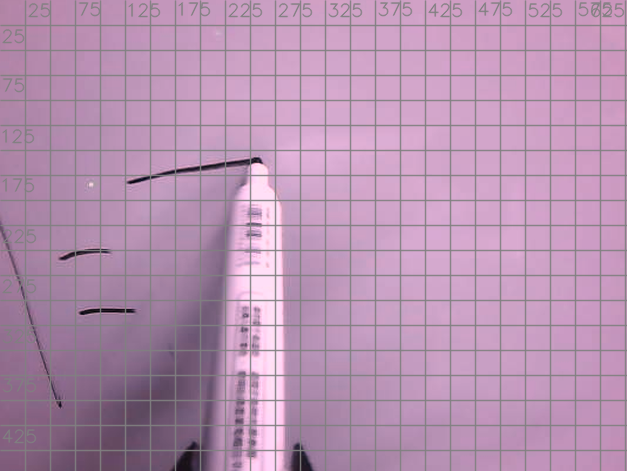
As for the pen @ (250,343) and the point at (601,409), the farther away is the point at (601,409).
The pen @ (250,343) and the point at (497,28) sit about 10.2 centimeters from each other.
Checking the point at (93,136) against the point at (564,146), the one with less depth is the point at (564,146).
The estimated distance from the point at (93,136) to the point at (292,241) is 8.1 centimeters.
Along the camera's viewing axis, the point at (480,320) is 17.9 centimeters out.
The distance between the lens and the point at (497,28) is 14.1 centimeters.
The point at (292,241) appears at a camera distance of 18.6 centimeters.
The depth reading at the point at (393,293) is 18.4 centimeters.
